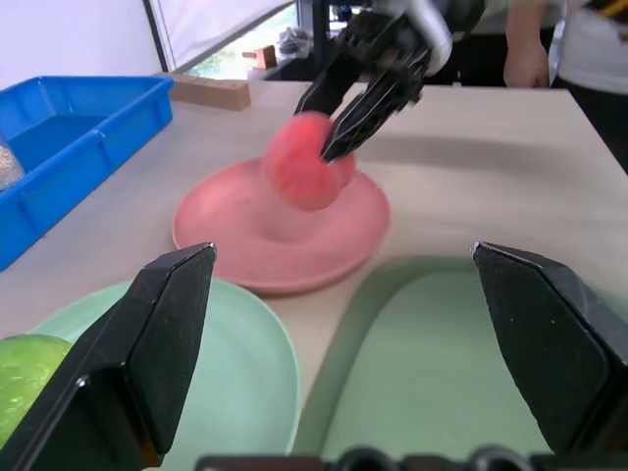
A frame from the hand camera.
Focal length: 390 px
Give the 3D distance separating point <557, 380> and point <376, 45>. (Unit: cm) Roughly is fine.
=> 23
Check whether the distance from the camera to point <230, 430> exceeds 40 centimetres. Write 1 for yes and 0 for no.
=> 0
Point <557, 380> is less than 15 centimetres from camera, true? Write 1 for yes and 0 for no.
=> 1
